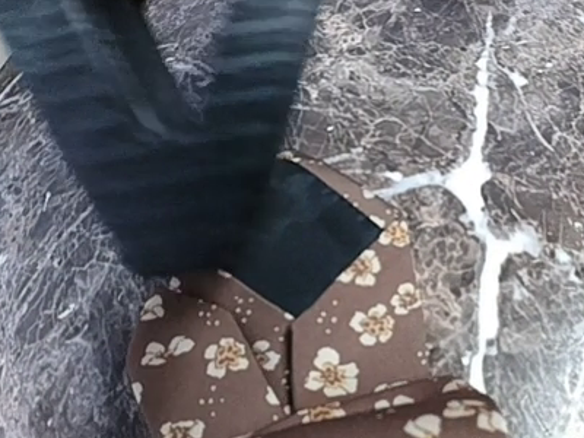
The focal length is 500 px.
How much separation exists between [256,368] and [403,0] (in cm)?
17.8

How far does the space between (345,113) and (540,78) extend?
0.080 m

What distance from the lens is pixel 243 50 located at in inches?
1.85

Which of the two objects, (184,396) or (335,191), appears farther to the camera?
(335,191)

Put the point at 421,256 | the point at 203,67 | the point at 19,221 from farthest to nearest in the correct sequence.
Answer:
the point at 203,67
the point at 19,221
the point at 421,256

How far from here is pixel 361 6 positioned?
215 mm

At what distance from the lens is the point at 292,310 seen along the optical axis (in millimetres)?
129

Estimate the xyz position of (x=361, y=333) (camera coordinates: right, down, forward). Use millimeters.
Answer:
(17, 29, 122)

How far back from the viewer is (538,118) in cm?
16.2

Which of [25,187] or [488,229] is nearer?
[488,229]

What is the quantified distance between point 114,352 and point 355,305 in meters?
0.070

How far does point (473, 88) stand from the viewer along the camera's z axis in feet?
0.573

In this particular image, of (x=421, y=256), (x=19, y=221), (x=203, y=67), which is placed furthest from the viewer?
(x=203, y=67)

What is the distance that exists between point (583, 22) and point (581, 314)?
5.90 inches

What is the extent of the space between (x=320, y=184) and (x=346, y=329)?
0.049 meters

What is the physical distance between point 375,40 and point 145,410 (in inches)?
6.43

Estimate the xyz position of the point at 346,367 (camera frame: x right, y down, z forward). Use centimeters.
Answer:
(1.3, 3.6, 11.7)

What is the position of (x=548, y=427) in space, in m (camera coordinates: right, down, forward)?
(0.063, 0.052, 0.105)

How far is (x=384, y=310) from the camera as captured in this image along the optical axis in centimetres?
12.6

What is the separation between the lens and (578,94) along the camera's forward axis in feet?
0.548

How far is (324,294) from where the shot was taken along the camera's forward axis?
0.130 metres

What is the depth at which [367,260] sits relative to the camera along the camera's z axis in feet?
0.441
